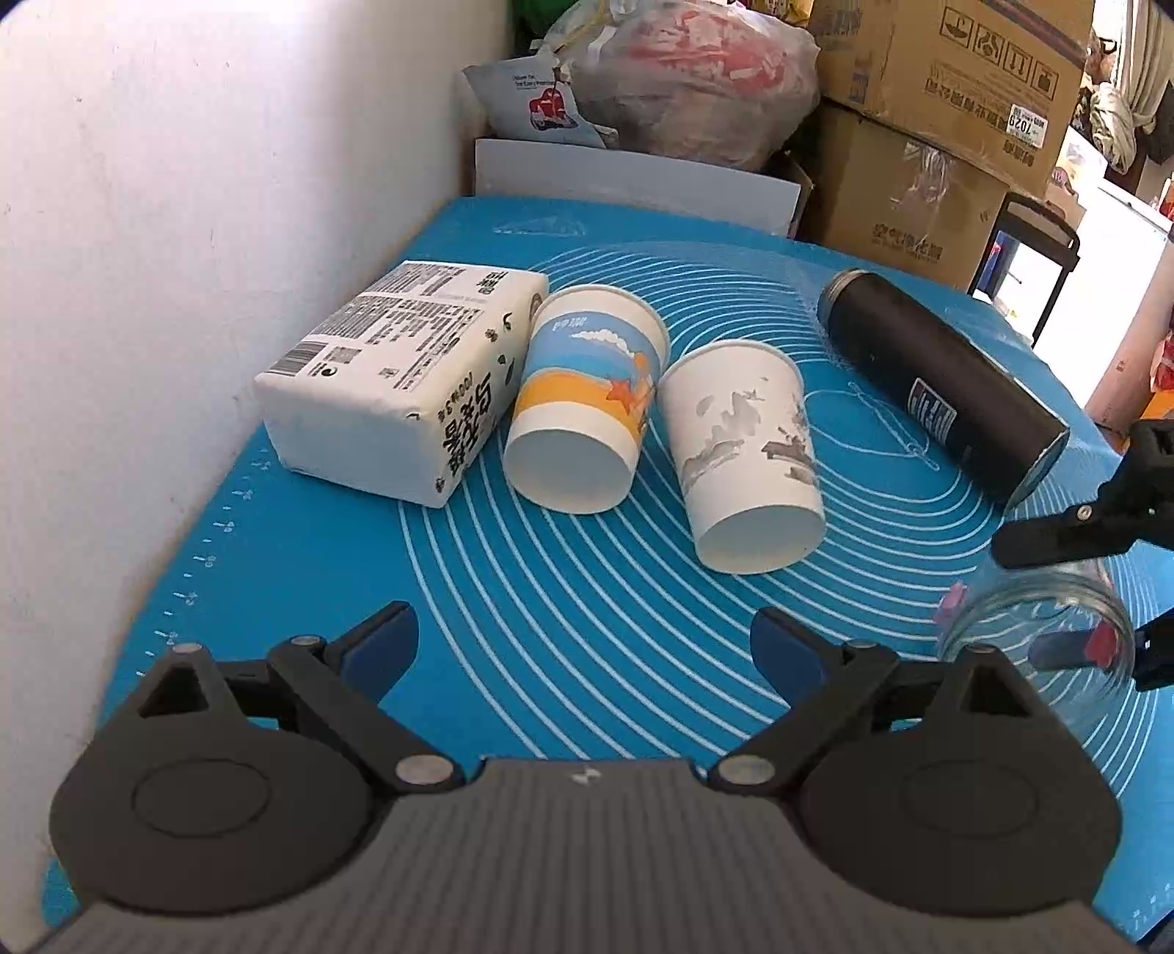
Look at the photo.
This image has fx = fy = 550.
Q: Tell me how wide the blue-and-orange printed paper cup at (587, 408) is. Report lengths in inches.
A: 2.0 inches.
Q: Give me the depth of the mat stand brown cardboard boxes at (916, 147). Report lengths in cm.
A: 49.1 centimetres.
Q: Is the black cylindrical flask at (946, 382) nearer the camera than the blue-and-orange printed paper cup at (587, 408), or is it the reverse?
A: The blue-and-orange printed paper cup.
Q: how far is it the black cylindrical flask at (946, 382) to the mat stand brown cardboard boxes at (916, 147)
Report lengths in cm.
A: 45.2 centimetres.
